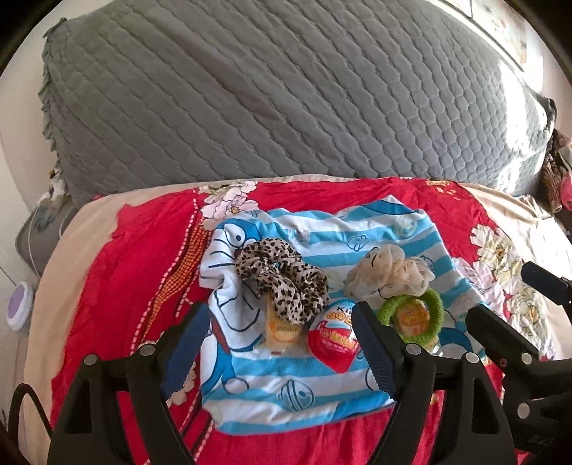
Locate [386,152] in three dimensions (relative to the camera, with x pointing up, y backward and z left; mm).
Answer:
(229, -474, -256)

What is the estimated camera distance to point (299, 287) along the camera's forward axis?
23.3cm

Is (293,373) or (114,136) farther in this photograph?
(114,136)

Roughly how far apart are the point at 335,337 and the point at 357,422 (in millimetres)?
106

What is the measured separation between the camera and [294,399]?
174 mm

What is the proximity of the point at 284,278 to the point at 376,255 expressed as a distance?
0.336 ft

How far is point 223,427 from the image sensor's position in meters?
0.133

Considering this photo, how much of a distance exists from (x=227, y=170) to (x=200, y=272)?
0.303 metres

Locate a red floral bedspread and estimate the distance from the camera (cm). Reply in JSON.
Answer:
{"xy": [125, 268], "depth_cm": 27.1}

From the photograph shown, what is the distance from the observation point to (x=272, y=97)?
375 mm

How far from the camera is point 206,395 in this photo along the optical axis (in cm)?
15.3

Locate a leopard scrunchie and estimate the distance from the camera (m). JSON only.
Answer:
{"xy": [282, 283], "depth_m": 0.209}

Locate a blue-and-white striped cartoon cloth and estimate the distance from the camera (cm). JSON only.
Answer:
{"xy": [286, 386], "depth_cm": 18.8}

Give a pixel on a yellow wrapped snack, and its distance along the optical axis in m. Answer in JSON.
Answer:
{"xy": [277, 329], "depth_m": 0.210}

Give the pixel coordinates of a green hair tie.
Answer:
[411,315]

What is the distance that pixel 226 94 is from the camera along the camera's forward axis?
359 millimetres

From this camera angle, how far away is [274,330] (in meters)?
0.211

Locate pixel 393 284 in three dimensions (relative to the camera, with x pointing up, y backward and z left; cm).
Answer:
(-4.1, -20.8, -11.5)

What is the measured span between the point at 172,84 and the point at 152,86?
4.6 cm

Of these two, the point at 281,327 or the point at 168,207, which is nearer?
the point at 281,327

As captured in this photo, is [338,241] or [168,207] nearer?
[338,241]

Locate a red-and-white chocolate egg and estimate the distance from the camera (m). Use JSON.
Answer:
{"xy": [334, 333], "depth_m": 0.189}

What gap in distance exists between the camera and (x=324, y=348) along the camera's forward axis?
0.631 ft
